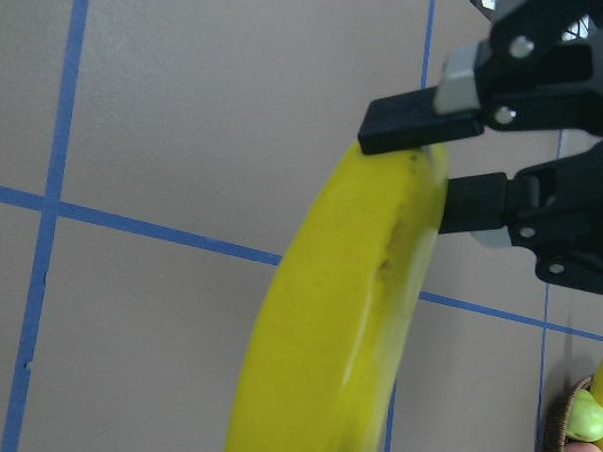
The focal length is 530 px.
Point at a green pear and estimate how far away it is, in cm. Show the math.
Pixel: (588, 423)
Opposite edges: (582, 441), (596, 401)
Size in pixels = √((596 - 582)² + (441 - 401)²) = 42 px
Physical size ≈ 6.6 cm
Depth = focal length · physical size / size in pixels = 530 · 6.6 / 42 = 83.3 cm
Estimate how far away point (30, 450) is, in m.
0.338
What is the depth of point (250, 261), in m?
0.456
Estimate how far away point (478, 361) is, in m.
0.721
